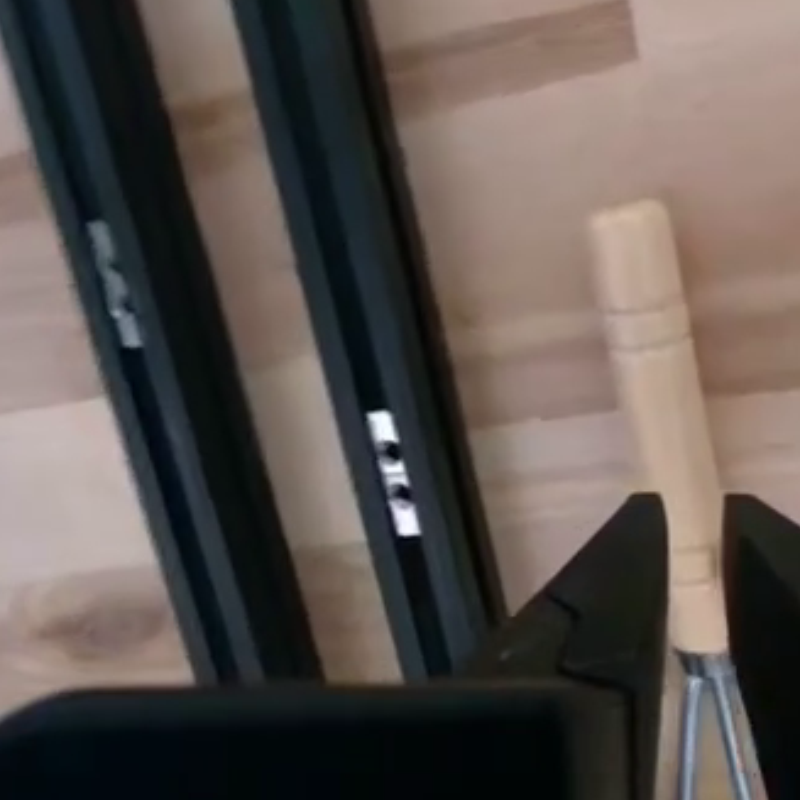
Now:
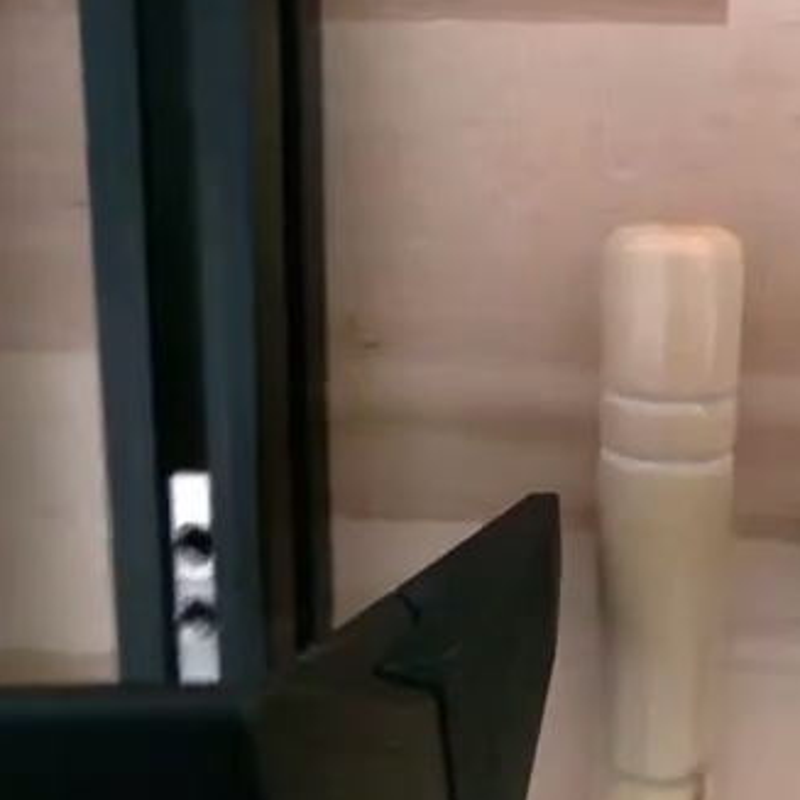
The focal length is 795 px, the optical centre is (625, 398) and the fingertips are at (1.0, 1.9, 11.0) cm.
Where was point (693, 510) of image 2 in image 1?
[670, 376]
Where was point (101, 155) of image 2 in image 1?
[297, 237]
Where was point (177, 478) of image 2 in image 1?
[372, 414]
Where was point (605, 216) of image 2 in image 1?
[590, 203]
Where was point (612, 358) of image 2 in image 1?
[602, 294]
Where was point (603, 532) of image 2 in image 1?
[620, 401]
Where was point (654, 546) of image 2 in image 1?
[649, 402]
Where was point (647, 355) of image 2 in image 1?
[619, 288]
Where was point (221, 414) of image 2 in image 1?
[389, 375]
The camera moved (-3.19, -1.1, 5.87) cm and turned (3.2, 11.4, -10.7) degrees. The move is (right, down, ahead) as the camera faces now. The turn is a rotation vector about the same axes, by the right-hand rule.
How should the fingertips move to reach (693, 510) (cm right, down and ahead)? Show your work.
Match in image 1: (670, 376)
Lens distortion: small
Corrected for the turn = (670, 376) rotated by (-3.2, -11.4, 10.7) degrees = (511, 414)
Shift in x = 511 - 693 = -182 px
Pixels from centre = 511 - 625 = -114 px
Depth = (focal length · move right - pixels from centre · move ahead) / shift = (795 · (-3.19) - (-114) · 5.87) / (-182) = (-2536.05 - (-669.18)) / (-182) = -1866.87 / (-182) = 10.3 cm
Right of the camera = (x - centre x) · depth / focal length = (693 - 625) · 10.3 / 795 = 0.9 cm
Down from the camera = (y - centre y) · depth / focal length = (510 - 398) · 10.3 / 795 = 1.5 cm
From the fingertips = (right, down, depth) - fingertips = (0.9, 1.5, 10.3) - (1.0, 1.9, 11.0) = (-0.1, -0.4, -0.7) cm
Between the fingers? yes
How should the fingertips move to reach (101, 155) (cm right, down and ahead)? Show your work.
Match in image 1: (297, 237)
Lens distortion: small
Corrected for the turn = (297, 237) rotated by (-3.2, -11.4, 10.7) degrees = (136, 189)
Shift in x = 136 - 101 = 35 px
Pixels from centre = 136 - 625 = -489 px
Depth = (focal length · move right - pixels from centre · move ahead) / shift = (795 · (-3.19) - (-489) · 5.87) / 35 = (-2536.05 - (-2870.43)) / 35 = 334.38 / 35 = 9.6 cm
Right of the camera = (x - centre x) · depth / focal length = (101 - 625) · 9.6 / 795 = -6.3 cm
Down from the camera = (y - centre y) · depth / focal length = (155 - 398) · 9.6 / 795 = -2.9 cm
From the fingertips = (right, down, depth) - fingertips = (-6.3, -2.9, 9.6) - (1.0, 1.9, 11.0) = (-7.3, -4.8, -1.4) cm
Between the fingers? no
